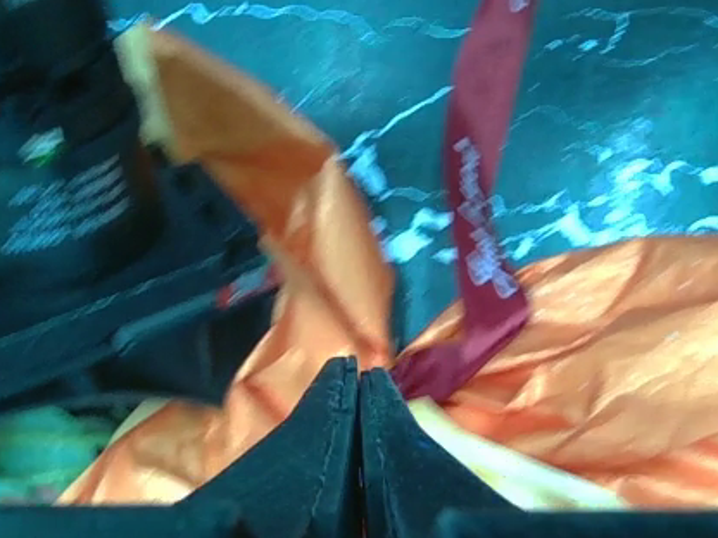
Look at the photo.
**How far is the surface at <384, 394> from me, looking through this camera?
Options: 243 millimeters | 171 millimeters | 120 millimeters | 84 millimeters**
120 millimeters

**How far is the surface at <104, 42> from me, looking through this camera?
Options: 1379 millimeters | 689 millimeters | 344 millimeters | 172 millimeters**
172 millimeters

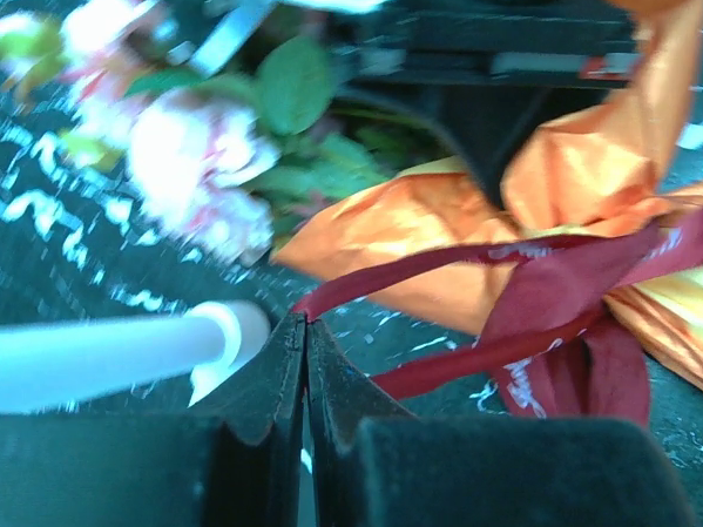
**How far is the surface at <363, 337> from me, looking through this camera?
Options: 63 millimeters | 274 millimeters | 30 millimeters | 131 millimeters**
274 millimeters

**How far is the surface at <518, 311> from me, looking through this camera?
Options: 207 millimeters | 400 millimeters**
207 millimeters

